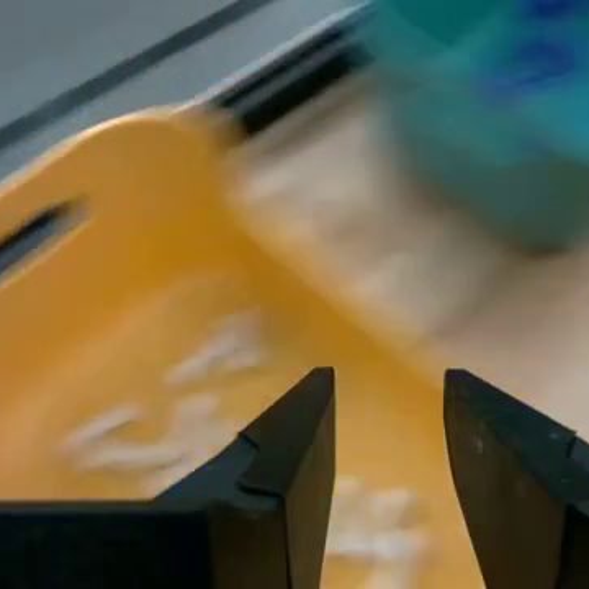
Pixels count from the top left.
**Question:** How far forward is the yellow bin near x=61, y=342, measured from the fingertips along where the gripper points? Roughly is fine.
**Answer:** 9 centimeters

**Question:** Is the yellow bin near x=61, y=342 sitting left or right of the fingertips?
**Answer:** left

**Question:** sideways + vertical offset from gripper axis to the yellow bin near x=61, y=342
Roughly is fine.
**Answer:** left 12 centimeters, down 3 centimeters

